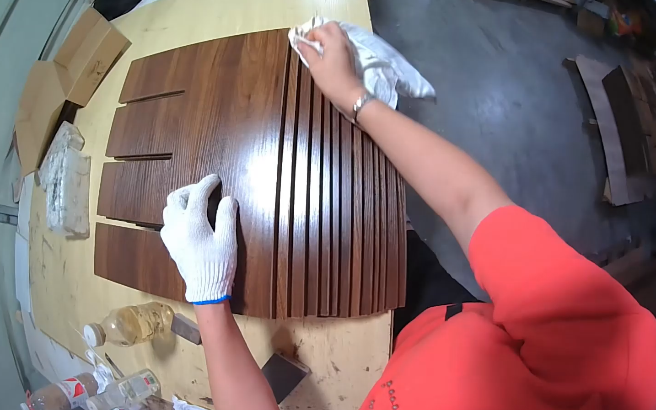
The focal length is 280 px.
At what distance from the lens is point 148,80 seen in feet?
1.271

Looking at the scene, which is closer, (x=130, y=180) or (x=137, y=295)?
(x=130, y=180)

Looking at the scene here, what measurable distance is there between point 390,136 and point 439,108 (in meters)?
1.219

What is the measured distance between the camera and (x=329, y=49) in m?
0.340

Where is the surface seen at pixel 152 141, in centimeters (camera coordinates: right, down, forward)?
(-27.5, -9.3, 37.1)

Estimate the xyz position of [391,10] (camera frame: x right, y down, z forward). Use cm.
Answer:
(42.5, -122.8, 145.5)

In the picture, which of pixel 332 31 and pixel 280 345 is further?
pixel 280 345

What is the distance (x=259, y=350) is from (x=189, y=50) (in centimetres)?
55.3

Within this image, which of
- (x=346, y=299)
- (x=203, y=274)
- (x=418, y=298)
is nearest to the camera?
(x=203, y=274)

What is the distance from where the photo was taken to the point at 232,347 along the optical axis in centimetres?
28.0

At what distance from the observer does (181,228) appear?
293 millimetres

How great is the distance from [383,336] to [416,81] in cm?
49.2

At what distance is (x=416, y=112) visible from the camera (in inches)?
53.58

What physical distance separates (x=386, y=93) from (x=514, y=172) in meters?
1.262

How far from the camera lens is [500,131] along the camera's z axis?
1307 millimetres

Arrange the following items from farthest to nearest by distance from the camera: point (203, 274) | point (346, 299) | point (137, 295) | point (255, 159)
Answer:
point (137, 295)
point (346, 299)
point (255, 159)
point (203, 274)

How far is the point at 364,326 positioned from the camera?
0.457m

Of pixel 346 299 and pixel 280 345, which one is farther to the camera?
pixel 280 345

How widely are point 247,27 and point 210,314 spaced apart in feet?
2.049

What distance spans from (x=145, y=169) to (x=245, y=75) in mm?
214

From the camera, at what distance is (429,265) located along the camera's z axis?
80.3 cm

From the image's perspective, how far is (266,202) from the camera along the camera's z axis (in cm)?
34.1

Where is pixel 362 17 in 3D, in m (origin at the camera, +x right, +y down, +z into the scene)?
(0.082, -0.416, 0.525)
